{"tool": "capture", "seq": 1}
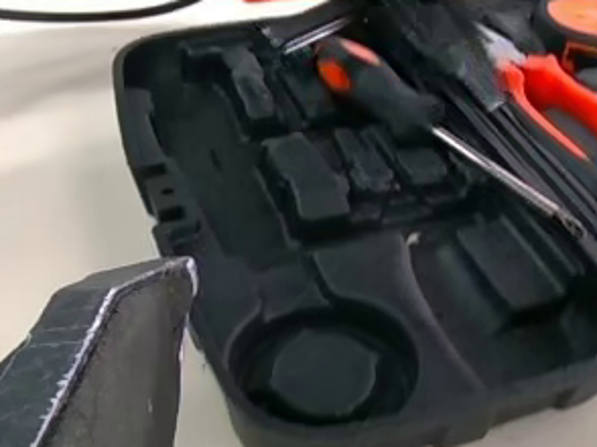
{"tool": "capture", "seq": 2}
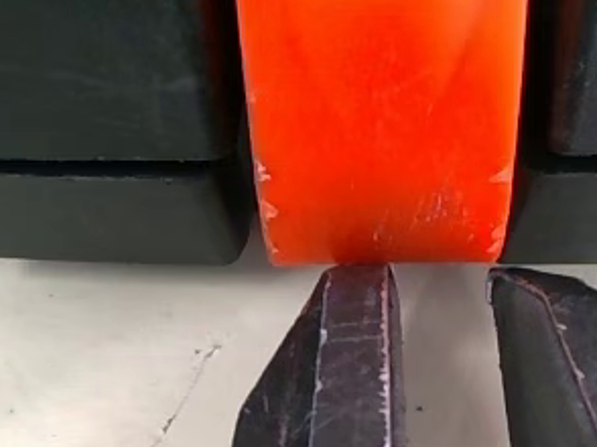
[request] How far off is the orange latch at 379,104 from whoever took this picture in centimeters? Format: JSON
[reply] {"estimate_cm": 7.7}
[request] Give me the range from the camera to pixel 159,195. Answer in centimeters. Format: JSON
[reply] {"estimate_cm": 9.6}
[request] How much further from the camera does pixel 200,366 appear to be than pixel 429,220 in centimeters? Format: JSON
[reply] {"estimate_cm": 3.0}
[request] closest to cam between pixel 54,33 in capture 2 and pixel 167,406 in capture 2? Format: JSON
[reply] {"estimate": "pixel 54,33 in capture 2"}
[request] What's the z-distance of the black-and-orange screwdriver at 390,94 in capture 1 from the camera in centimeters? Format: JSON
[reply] {"estimate_cm": 35.2}
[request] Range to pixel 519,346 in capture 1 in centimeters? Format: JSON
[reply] {"estimate_cm": 26.3}
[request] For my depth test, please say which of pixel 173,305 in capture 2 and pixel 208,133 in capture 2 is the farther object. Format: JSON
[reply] {"estimate": "pixel 173,305 in capture 2"}
